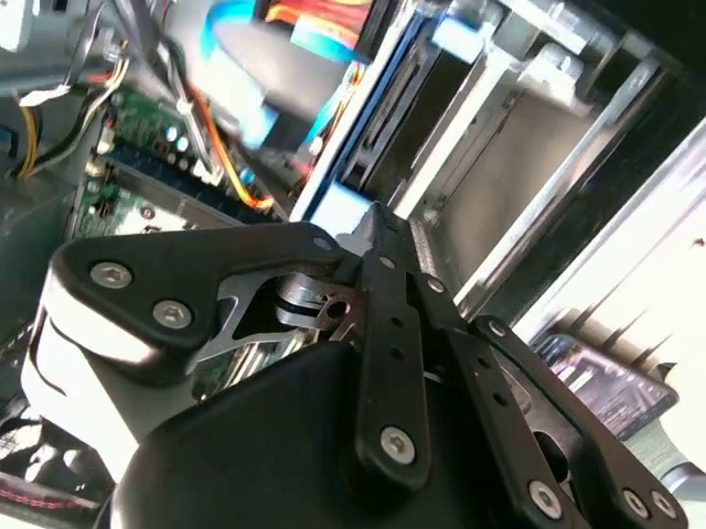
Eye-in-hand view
Who is nearer to the camera, the spot at pixel 609,507 or the spot at pixel 652,397?
[A] the spot at pixel 609,507
[B] the spot at pixel 652,397
A
How far away from the viewer does the spot at pixel 31,41 sit?
[A] 10.3 centimeters
[B] 20.6 centimeters
B
So how far away from us is the spot at pixel 407,335 in this picture?
[A] 4.3 centimeters
[B] 9.1 centimeters
[C] 2.0 centimeters
B
